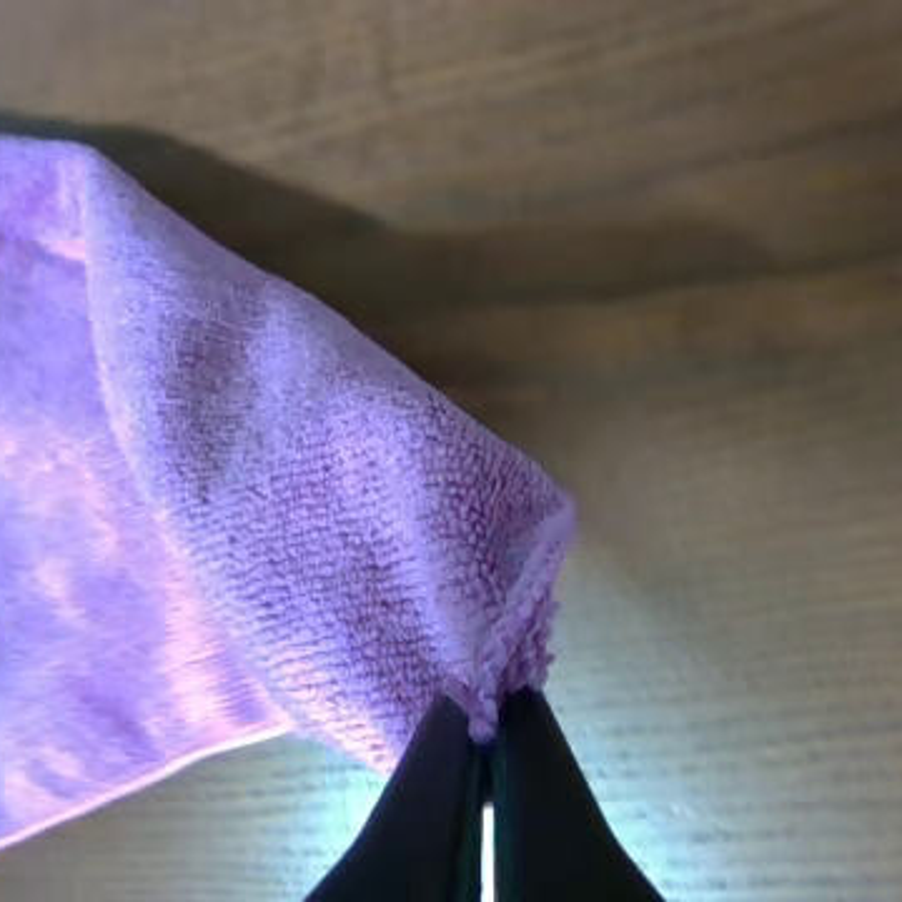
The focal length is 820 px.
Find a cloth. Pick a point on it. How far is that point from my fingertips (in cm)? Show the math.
Where the fingertips would meet: at (477, 746), depth ≈ 9.5 cm
Cloth: at (111, 610), depth ≈ 22.2 cm
Forward = object depth - fingertip depth = 22.2 - 9.5 = 12.7 cm
Right of the fingertips ≈ -10.1 cm
Down from the fingertips ≈ 1.0 cm
Straight-line distance = √(forward² + right² + down²) = √(12.7² + (-10.1)² + 1.0²) = 16.3 cm
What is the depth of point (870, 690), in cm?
18.2
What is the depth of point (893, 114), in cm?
18.4
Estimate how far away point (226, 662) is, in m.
0.211
